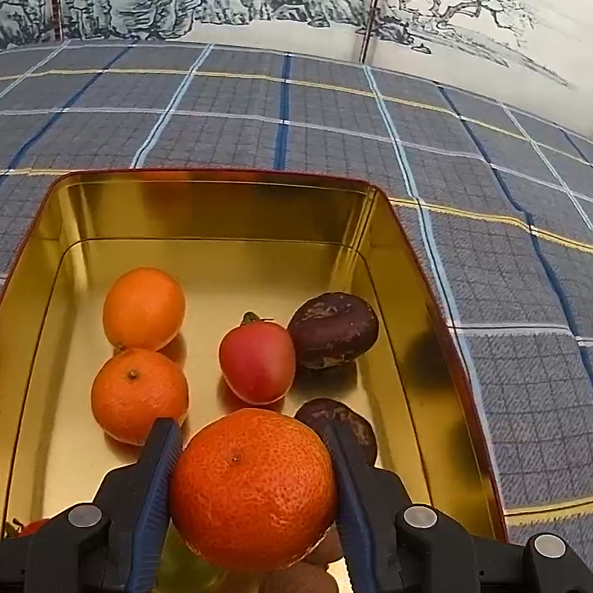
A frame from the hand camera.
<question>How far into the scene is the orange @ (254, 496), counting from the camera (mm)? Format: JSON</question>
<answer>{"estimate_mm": 85}</answer>
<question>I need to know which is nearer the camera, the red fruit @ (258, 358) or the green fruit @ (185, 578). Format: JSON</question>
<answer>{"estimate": "green fruit"}</answer>
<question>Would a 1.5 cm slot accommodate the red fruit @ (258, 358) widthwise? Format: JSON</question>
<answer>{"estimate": false}</answer>
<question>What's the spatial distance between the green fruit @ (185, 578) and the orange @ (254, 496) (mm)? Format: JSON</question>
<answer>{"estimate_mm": 63}</answer>
